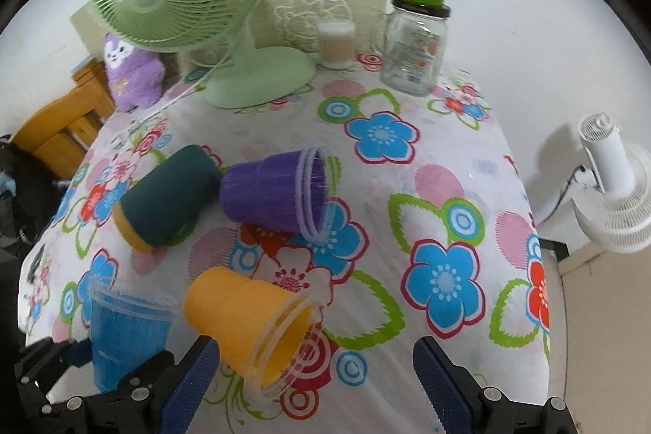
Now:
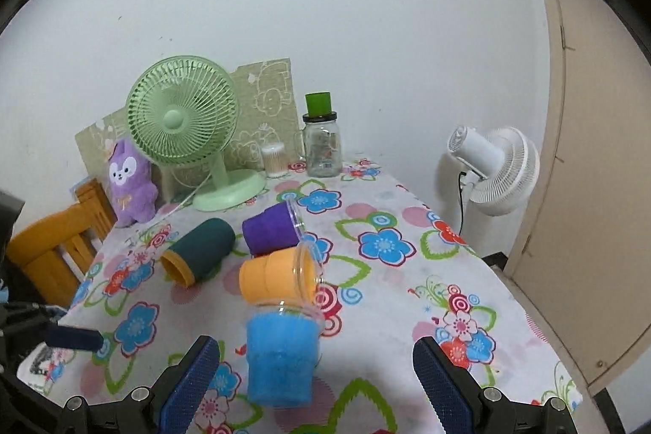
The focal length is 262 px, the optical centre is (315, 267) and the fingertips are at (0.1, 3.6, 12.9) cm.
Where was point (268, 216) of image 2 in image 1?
[263, 181]
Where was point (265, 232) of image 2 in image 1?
[251, 208]
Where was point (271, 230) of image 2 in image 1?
[261, 209]
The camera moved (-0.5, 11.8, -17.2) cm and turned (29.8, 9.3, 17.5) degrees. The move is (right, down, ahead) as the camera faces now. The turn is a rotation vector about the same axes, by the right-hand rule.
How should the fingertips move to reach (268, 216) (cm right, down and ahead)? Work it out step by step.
Match in image 1: (263, 181)
Lens distortion: small
Corrected for the turn = (263, 181) rotated by (-29.8, -9.3, -17.5) degrees = (215, 346)
Parallax in y = 346 - 216 = 130 px
Pixels from centre = 346 - 267 = 79 px
Depth = (focal length * move down - pixels from centre * move ahead) / parallax = (262 * 11.8 - 79 * (-17.2)) / 130 = (3091.6 - (-1358.8)) / 130 = 4450.4 / 130 = 34.2 cm
Right of the camera: about -6.3 cm
Down from the camera: about -6.8 cm
From the fingertips = (right, down, depth) - fingertips = (-6.3, -6.8, 34.2) - (0.1, 3.6, 12.9) = (-6.4, -10.4, 21.3) cm
Between the fingers? no
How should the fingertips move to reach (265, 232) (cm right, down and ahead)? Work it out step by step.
Match in image 1: (251, 208)
Lens distortion: small
Corrected for the turn = (251, 208) rotated by (-29.8, -9.3, -17.5) degrees = (205, 379)
Parallax in y = 379 - 232 = 147 px
Pixels from centre = 379 - 267 = 112 px
Depth = (focal length * move down - pixels from centre * move ahead) / parallax = (262 * 11.8 - 112 * (-17.2)) / 147 = (3091.6 - (-1926.4)) / 147 = 5018 / 147 = 34.1 cm
Right of the camera: about -6.7 cm
Down from the camera: about -4.7 cm
From the fingertips = (right, down, depth) - fingertips = (-6.7, -4.7, 34.1) - (0.1, 3.6, 12.9) = (-6.8, -8.3, 21.2) cm
Between the fingers? no
